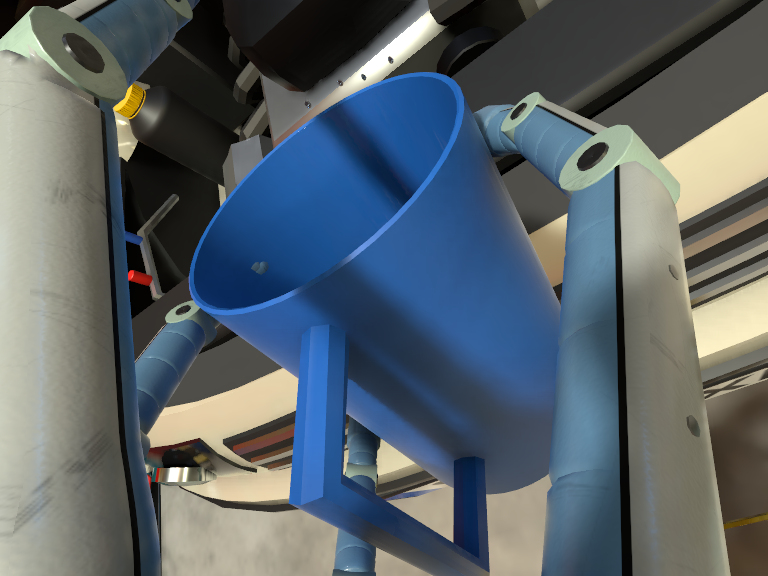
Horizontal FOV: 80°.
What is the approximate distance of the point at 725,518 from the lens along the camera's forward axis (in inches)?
30.35

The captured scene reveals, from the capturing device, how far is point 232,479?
2.135 feet

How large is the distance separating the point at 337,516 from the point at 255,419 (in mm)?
431

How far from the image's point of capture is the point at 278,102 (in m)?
0.69

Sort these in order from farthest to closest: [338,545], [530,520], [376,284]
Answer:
[530,520]
[338,545]
[376,284]

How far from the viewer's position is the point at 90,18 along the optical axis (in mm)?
69

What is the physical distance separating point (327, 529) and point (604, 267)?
1.32 m

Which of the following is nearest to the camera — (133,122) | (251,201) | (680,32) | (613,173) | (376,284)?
(613,173)

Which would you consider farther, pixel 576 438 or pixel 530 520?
pixel 530 520

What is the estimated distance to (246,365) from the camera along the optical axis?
19.06 inches

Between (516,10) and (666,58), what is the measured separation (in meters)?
0.28

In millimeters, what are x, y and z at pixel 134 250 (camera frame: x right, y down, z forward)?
(-486, -73, 895)

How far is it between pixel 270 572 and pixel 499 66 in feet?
4.48

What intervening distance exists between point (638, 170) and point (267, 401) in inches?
18.08

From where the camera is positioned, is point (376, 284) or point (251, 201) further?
point (251, 201)

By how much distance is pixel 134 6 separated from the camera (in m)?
0.08

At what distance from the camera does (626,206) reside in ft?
0.21

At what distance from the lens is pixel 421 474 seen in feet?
1.75

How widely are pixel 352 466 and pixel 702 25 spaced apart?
386mm

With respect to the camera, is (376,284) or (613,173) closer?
(613,173)

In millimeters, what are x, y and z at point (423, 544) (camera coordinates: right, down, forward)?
(10, 63, 113)

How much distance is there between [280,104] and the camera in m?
0.68

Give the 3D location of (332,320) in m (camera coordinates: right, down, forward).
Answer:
(-0.012, 0.008, 0.111)
